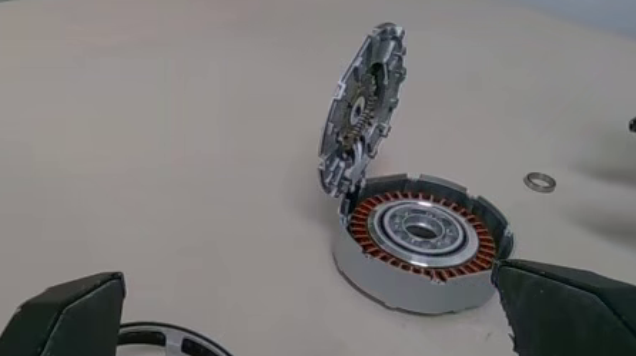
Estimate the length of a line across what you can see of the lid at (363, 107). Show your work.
True size ≈ 8.4 cm
Edges: (335, 195), (390, 23)
Size in pixels = √((390 - 335)² + (195 - 23)²) = 181 px
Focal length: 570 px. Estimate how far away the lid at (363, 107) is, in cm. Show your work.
Depth = focal length × true size / size in pixels = 570 × 8.4 / 181 = 26.5 cm
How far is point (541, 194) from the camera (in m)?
0.341
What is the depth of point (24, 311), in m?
0.079
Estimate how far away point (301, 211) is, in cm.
30.7
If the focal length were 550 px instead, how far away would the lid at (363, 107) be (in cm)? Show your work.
Depth = focal length × true size / size in pixels = 550 × 8.4 / 181 = 25.5 cm
